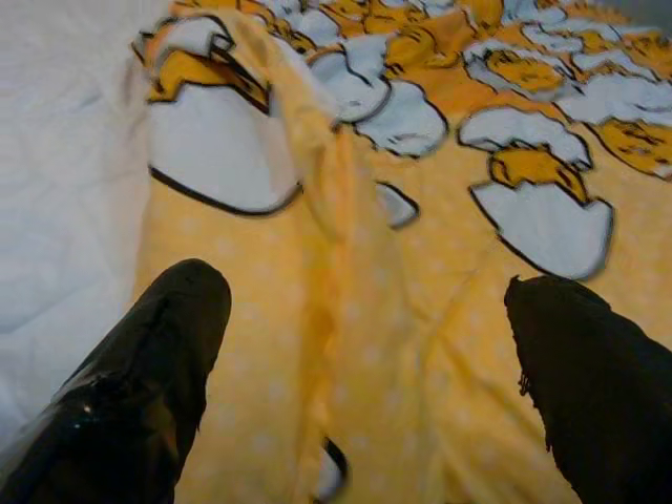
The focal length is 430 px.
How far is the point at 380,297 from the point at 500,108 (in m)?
0.358

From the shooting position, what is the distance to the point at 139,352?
64 mm

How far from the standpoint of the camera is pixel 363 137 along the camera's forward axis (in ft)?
1.369

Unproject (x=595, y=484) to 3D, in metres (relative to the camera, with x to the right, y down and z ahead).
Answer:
(0.042, 0.037, 0.068)

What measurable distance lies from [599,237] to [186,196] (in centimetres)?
32.7

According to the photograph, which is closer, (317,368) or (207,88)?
(317,368)

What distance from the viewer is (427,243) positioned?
32.8 centimetres

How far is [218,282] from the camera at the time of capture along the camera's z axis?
0.100 meters

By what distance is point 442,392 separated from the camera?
266 mm

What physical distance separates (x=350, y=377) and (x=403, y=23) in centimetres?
63.5

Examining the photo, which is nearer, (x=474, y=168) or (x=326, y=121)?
(x=326, y=121)

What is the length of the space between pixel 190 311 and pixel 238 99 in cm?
27.8

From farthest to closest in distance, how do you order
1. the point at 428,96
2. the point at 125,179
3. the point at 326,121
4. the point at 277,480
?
the point at 428,96 → the point at 125,179 → the point at 326,121 → the point at 277,480

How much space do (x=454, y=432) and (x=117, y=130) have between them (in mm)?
381

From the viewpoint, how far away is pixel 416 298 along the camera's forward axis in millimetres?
295

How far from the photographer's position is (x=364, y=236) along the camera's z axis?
25.5cm

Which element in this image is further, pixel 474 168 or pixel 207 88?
pixel 474 168

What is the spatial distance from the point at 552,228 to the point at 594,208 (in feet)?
0.194

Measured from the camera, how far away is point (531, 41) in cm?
70.4

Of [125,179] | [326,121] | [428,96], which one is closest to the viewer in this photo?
[326,121]

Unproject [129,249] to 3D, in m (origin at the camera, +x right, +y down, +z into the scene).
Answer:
(-0.149, 0.000, 0.310)

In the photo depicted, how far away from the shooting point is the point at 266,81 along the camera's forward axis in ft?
1.066

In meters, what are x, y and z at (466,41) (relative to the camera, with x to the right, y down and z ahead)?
(0.203, -0.321, 0.659)
